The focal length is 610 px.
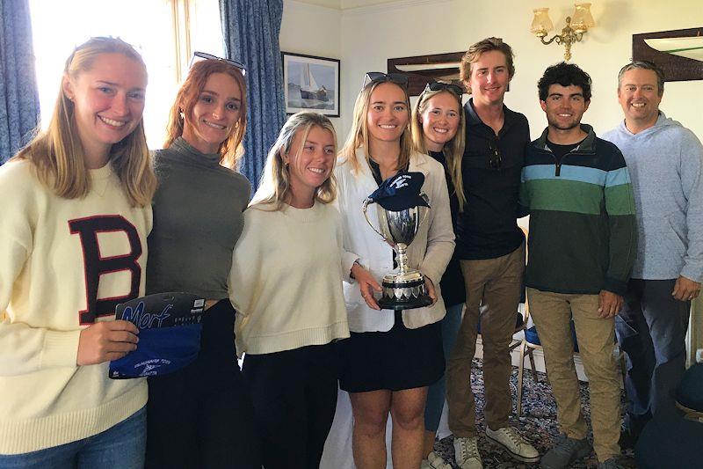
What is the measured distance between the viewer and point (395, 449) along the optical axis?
7.04ft

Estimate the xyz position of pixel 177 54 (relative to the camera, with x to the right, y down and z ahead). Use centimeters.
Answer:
(-126, -129, 442)

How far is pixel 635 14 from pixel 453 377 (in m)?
2.88

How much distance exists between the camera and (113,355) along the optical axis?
1.24 meters

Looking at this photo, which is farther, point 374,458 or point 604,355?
point 604,355

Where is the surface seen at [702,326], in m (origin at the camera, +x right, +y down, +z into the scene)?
(1.87, 0.49, 3.27)

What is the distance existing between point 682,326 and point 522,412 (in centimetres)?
104

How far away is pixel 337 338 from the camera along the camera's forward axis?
1.85m

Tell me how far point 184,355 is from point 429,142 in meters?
1.37

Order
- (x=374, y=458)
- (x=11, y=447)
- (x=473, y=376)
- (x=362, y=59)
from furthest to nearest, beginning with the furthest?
(x=362, y=59) → (x=473, y=376) → (x=374, y=458) → (x=11, y=447)

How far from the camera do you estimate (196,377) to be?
1531 mm

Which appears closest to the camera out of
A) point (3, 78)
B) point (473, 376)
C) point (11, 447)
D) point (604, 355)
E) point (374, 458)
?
point (11, 447)

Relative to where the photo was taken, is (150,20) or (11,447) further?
(150,20)

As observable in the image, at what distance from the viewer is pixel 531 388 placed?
367 centimetres

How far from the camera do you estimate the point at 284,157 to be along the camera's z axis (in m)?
1.87

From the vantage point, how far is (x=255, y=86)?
457 cm

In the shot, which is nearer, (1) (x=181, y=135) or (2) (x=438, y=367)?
(1) (x=181, y=135)

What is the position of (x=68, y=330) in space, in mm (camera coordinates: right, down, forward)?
(-569, 193, 1234)

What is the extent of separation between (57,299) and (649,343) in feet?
8.14

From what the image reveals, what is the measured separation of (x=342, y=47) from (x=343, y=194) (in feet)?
12.0

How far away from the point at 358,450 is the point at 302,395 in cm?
48

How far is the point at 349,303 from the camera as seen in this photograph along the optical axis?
203cm

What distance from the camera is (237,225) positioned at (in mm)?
1701
